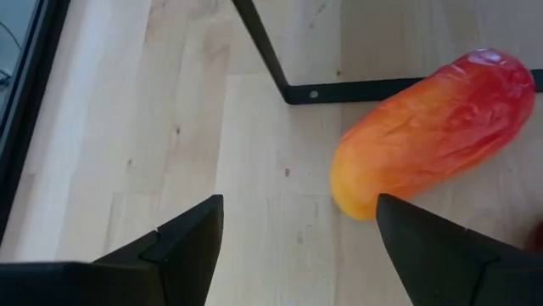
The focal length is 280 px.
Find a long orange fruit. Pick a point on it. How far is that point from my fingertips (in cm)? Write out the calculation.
Where the fingertips would meet: at (299, 203), depth ~ 11.0 cm
Long orange fruit: at (439, 127), depth ~ 13.9 cm
Forward = object depth - fingertip depth = 13.9 - 11.0 = 2.9 cm
Right of the fingertips ~ 7.5 cm
Down from the fingertips ~ -3.4 cm
Distance = sqrt(forward**2 + right**2 + down**2) = sqrt(2.9**2 + 7.5**2 + (-3.4)**2) = 8.7 cm
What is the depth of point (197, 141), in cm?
23.1
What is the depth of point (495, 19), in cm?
19.4
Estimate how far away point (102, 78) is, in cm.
27.9
